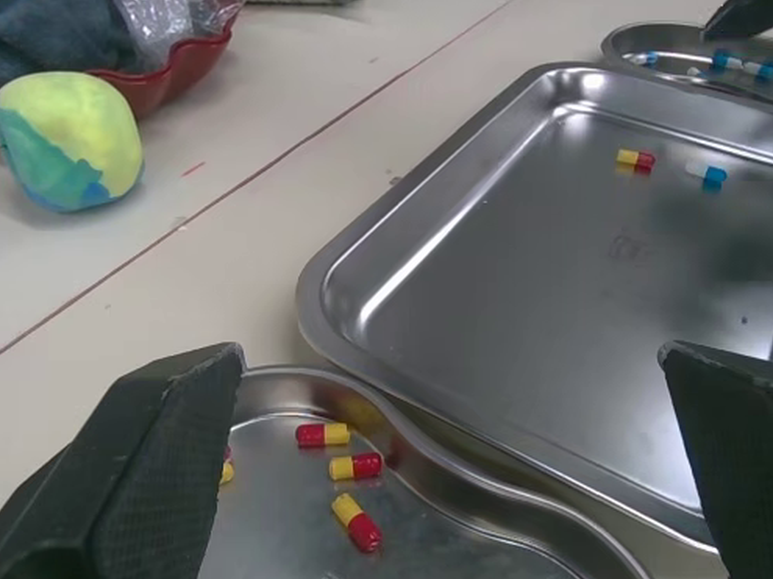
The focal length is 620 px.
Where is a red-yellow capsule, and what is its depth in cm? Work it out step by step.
Position in the image: (361, 528)
Opposite edges: (337, 497), (376, 548)
Size in the image = √((376 − 337)² + (548 − 497)²) = 64 px
Actual size ≈ 2.0 cm
Depth = focal length × actual size ÷ size in the image = 620 × 2.0 ÷ 64 = 19.4 cm
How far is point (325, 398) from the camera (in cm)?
22.2
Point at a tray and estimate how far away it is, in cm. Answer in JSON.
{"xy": [508, 294], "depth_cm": 27.9}
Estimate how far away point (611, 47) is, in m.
0.442
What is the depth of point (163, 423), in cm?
7.0
